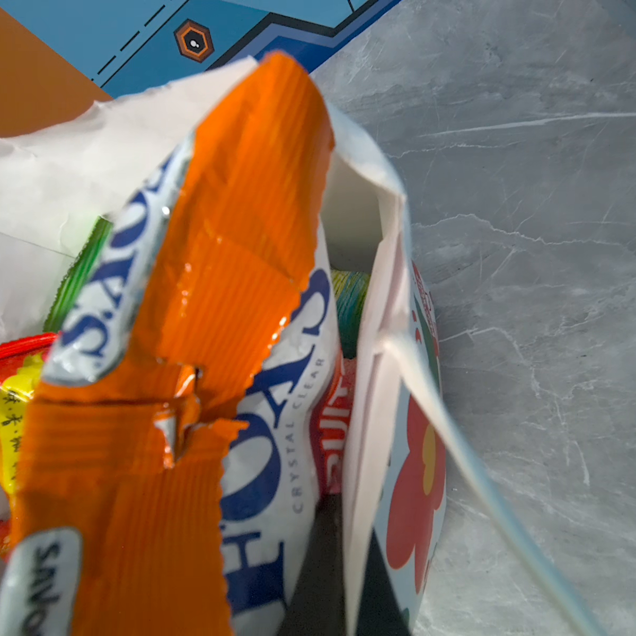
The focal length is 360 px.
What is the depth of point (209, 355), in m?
0.07
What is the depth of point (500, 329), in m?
0.30
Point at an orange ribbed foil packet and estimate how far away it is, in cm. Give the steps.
Location: (161, 531)
Edges: (61, 332), (337, 375)
Size in the image = √((337 − 61)² + (375 − 332)²) = 279 px
Physical size ≈ 5.1 cm
Depth = focal length × physical size ÷ size in the image = 360 × 5.1 ÷ 279 = 6.6 cm
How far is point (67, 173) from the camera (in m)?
0.13
